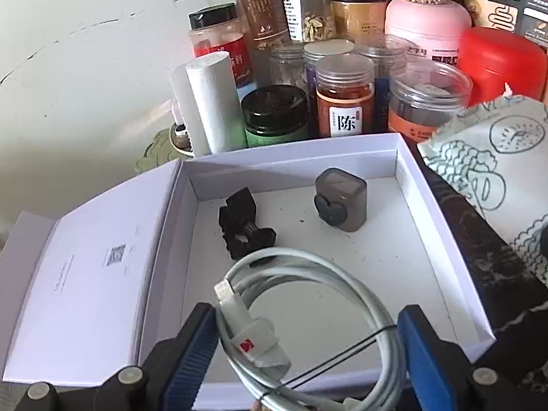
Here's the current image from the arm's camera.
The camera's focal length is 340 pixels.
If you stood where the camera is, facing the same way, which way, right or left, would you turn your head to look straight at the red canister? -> right
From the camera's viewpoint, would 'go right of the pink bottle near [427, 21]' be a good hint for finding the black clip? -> no
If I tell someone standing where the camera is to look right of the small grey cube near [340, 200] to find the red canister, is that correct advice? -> yes
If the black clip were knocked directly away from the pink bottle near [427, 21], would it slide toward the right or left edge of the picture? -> left
